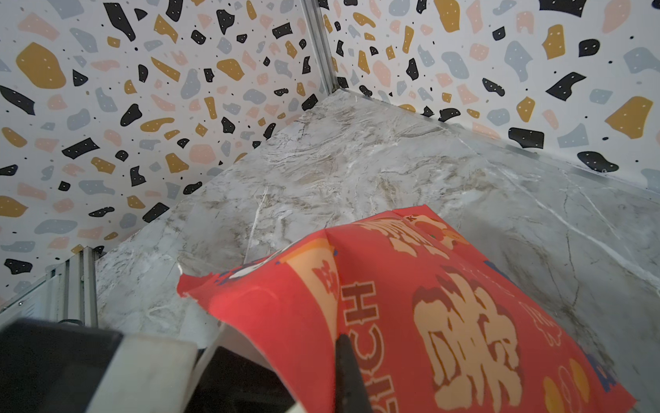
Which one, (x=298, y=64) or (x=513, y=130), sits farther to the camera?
(x=298, y=64)

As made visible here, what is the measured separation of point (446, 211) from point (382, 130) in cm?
24.6

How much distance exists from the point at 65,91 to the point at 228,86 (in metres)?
0.294

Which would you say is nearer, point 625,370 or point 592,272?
point 625,370

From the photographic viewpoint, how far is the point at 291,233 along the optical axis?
0.472m

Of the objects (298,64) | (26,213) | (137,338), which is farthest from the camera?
(298,64)

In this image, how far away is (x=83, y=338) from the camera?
0.072 m

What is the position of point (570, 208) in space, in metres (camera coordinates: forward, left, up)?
(0.363, -0.334, -0.003)

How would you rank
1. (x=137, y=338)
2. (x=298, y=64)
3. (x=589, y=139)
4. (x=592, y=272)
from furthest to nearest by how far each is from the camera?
(x=298, y=64) → (x=589, y=139) → (x=592, y=272) → (x=137, y=338)

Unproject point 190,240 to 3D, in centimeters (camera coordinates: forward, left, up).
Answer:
(53.1, 27.6, -6.3)

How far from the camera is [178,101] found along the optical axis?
59.3 centimetres

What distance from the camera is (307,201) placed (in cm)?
50.8

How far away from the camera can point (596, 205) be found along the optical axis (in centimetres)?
35.6

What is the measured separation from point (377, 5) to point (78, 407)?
0.652m

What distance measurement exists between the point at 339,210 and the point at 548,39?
38.2 cm

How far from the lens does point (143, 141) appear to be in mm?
588

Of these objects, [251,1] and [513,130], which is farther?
[251,1]

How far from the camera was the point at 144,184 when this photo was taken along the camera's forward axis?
627mm

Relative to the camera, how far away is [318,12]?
0.663 metres

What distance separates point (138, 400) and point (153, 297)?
484 millimetres

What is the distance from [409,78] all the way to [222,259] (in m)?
0.520

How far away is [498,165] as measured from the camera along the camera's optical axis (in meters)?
0.441

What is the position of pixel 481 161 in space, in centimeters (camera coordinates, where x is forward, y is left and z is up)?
(45.7, -26.5, 7.4)
